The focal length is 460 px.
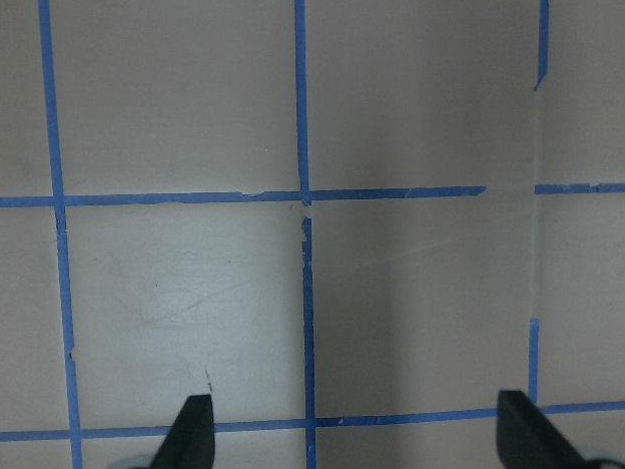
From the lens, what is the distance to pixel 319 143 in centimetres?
46.0

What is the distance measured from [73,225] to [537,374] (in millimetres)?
505

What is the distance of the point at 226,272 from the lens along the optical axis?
18.45 inches

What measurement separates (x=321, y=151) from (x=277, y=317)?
0.174 meters

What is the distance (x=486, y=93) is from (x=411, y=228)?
0.509ft

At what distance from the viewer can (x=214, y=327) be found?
47.4 centimetres

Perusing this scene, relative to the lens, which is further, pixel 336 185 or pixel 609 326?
pixel 609 326

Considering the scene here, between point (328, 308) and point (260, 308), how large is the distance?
6.9 cm

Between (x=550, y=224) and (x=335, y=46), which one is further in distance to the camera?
(x=550, y=224)

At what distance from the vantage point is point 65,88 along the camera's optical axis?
443 mm

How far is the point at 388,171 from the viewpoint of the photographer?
0.467 meters

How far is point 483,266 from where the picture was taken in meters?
0.482

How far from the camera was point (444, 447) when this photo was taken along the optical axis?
0.501 metres

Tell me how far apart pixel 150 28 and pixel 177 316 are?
0.281 m

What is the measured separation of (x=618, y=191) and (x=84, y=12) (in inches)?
22.15

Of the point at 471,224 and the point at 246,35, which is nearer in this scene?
the point at 246,35

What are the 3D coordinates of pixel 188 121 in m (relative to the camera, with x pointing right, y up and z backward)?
(-0.120, 0.110, -0.452)

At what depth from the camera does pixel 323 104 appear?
457 millimetres

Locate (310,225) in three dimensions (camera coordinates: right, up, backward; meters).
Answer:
(-0.001, 0.009, -0.468)

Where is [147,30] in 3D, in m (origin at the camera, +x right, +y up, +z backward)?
(-0.157, 0.194, -0.441)

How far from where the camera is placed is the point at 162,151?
45.3cm
